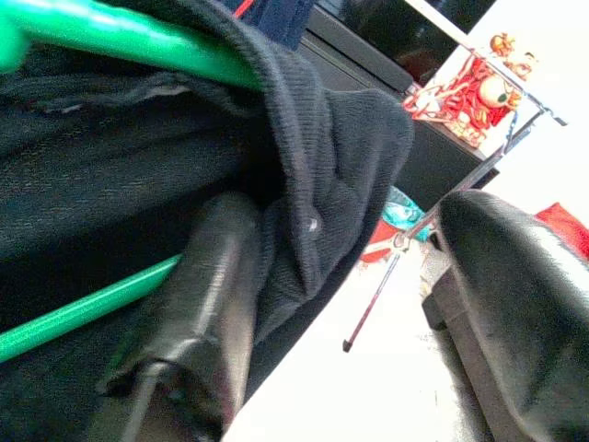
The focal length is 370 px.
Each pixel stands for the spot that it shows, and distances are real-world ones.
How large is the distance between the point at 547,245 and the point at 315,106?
5.2 centimetres

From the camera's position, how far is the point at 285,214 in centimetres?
9.1

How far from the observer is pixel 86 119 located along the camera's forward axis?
7.9 centimetres

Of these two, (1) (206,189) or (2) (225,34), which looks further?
(1) (206,189)

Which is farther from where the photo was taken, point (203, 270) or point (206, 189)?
point (206, 189)

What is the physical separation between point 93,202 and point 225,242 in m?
0.037

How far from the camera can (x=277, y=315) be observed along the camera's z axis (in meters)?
0.088

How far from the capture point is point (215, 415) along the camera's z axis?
0.062 meters

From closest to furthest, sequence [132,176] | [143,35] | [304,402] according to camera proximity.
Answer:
[143,35] < [132,176] < [304,402]

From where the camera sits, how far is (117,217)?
9.0 centimetres

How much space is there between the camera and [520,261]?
0.067 m

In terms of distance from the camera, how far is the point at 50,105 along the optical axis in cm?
7.2

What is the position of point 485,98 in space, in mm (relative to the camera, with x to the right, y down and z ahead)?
(712, -436, 1375)

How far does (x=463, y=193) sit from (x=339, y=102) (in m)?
0.040

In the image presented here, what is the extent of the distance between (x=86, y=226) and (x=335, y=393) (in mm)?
898

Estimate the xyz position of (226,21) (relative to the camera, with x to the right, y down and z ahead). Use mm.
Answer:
(-12, -34, 64)

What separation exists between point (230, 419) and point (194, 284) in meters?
0.025

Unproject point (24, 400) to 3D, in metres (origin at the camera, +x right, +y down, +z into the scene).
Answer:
(-0.067, 0.045, 0.090)

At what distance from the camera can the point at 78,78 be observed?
0.230 feet

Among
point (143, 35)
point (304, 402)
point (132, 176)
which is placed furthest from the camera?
point (304, 402)

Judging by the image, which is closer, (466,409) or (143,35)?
(143,35)

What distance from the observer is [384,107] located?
10.4 cm

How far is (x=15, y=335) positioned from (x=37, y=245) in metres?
0.020
